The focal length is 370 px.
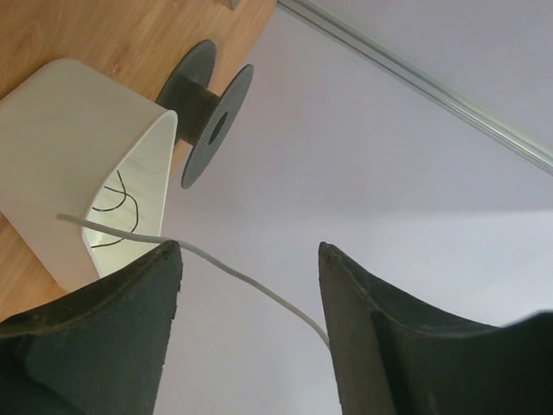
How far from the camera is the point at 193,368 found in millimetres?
691

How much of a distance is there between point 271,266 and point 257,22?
476mm

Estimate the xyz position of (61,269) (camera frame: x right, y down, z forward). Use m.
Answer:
(-0.200, 0.057, 0.336)

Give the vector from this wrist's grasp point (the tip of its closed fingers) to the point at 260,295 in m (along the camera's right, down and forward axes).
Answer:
(-0.021, 0.154, 0.578)

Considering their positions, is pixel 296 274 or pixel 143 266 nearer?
pixel 143 266

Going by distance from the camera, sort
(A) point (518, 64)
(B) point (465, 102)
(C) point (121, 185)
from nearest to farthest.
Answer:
(C) point (121, 185)
(A) point (518, 64)
(B) point (465, 102)

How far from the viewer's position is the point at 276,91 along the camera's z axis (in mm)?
780

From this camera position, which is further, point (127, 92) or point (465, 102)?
point (465, 102)

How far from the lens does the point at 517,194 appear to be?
840 mm

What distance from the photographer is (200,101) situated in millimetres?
465

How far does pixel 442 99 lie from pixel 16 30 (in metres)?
0.82

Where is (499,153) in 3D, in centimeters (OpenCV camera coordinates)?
(50.3, -12.2, 84.6)

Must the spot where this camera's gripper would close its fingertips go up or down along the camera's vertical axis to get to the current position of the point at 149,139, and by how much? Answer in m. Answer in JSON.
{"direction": "up", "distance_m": 0.070}

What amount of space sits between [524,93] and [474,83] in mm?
92

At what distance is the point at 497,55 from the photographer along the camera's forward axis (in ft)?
2.24

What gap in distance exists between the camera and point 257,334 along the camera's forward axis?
71.8 cm

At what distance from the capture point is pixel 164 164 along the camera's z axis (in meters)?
0.30

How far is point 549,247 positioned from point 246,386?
72.2cm

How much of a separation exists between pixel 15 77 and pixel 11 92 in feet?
0.03

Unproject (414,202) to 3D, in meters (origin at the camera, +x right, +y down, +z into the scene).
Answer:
(0.294, -0.010, 0.801)

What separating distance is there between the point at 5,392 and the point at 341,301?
0.08 m

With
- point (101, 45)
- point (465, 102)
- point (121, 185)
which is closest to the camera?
point (101, 45)

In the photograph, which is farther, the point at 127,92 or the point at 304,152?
the point at 304,152

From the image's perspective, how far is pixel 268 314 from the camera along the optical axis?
72.5cm

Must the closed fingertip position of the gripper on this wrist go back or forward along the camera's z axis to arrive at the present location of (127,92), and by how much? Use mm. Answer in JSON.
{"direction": "forward", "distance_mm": 81}

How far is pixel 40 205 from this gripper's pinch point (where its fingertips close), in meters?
0.13

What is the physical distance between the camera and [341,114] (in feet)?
2.62
